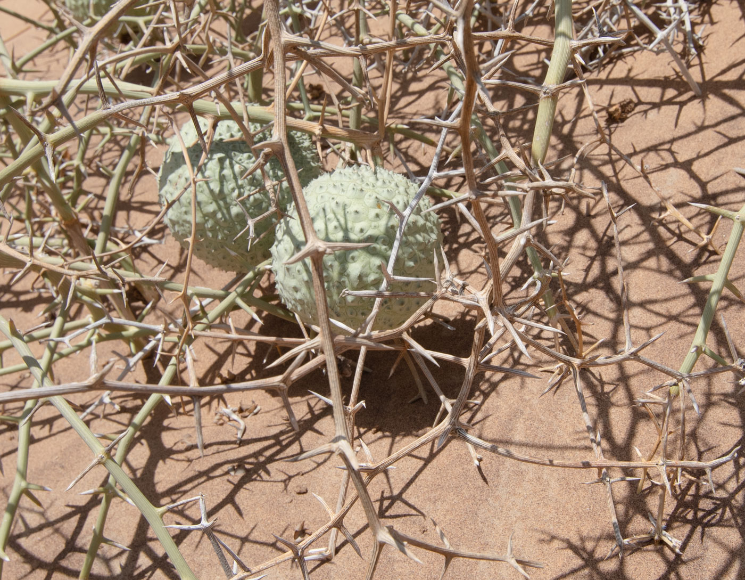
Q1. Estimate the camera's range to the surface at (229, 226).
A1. Roughly 0.600 meters.

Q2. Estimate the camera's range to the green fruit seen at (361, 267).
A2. Roughly 0.535 meters.

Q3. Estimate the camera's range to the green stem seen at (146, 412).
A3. Roughly 0.566 meters.

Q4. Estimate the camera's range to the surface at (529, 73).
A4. Roughly 0.717 meters.

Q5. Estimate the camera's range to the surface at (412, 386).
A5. Roughly 0.584 meters.

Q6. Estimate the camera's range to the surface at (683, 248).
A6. Roughly 0.569 meters.

